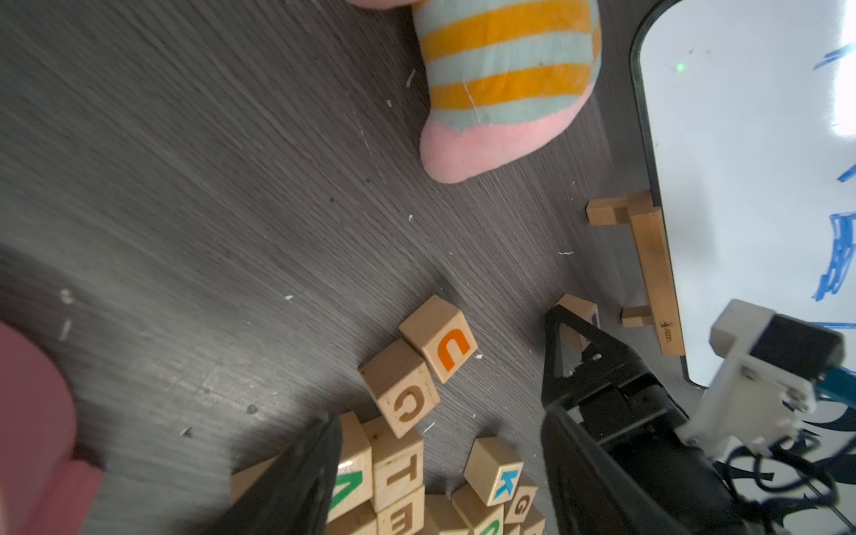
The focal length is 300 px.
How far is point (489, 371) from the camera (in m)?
0.233
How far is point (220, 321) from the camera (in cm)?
12.6
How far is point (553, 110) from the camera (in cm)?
11.6
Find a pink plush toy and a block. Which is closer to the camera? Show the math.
Pink plush toy: pixel (509, 54), depth: about 10.5 cm
Block: pixel (435, 329), depth: about 16.1 cm
Depths: 10.5 < 16.1
Answer: pink plush toy
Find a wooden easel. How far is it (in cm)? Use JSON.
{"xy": [631, 210], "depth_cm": 22.8}
